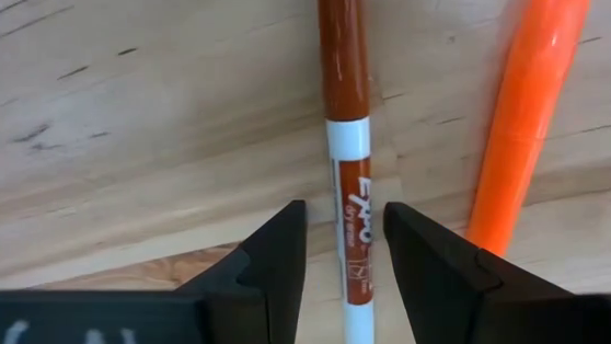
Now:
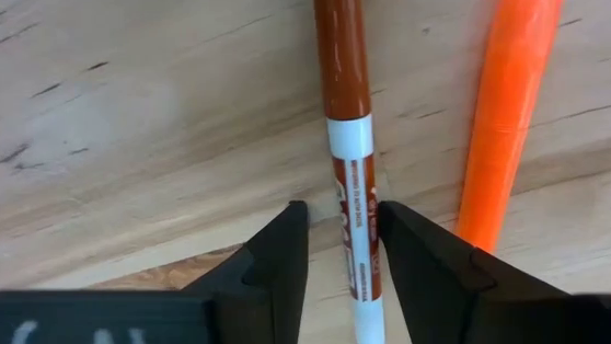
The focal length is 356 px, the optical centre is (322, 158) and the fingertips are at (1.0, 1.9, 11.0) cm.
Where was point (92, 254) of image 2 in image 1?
[102, 240]
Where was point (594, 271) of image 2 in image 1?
[600, 286]
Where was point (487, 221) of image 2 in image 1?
[499, 229]
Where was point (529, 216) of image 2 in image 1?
[537, 228]
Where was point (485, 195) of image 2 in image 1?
[496, 203]
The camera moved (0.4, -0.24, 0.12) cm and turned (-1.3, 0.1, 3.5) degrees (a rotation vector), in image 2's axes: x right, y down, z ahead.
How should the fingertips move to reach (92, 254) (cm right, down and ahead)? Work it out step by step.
Same point in image 1: (102, 240)
Lens distortion: small
With the camera's turn undone = (102, 240) rotated by (1.3, -0.1, -3.5) degrees = (107, 245)
Parallax in x = 107 - 92 = 15 px
Pixels from centre = 107 - 322 = -215 px
Depth = (focal length × move right - pixels from centre × move ahead) / parallax = (356 × 0.4 - (-215) × 0.12) / 15 = (142.4 - (-25.8)) / 15 = 168.2 / 15 = 11.2 cm
Right of the camera = (x - centre x) × depth / focal length = (92 - 322) × 11.2 / 356 = -7.2 cm
Down from the camera = (y - centre y) × depth / focal length = (254 - 158) × 11.2 / 356 = 3.0 cm
Offset = (right, down, depth) - fingertips = (-7.2, 3.0, 11.2) - (1.0, 1.9, 11.0) = (-8.2, 1.1, 0.2) cm
If I closed now, would that point be between the fingertips? no
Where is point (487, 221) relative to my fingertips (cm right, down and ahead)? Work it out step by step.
Same point in image 1: (499, 229)
Lens distortion: small
With the camera's turn undone = (499, 229) rotated by (1.3, -0.1, -3.5) degrees = (501, 210)
Parallax in x = 501 - 487 = 14 px
Pixels from centre = 501 - 322 = 179 px
Depth = (focal length × move right - pixels from centre × move ahead) / parallax = (356 × 0.4 - 179 × 0.12) / 14 = (142.4 - 21.48) / 14 = 120.92 / 14 = 8.6 cm
Right of the camera = (x - centre x) × depth / focal length = (487 - 322) × 8.6 / 356 = 4.0 cm
Down from the camera = (y - centre y) × depth / focal length = (221 - 158) × 8.6 / 356 = 1.5 cm
Offset = (right, down, depth) - fingertips = (4.0, 1.5, 8.6) - (1.0, 1.9, 11.0) = (3.0, -0.4, -2.4) cm
If I closed now, would that point be between the fingertips? maybe
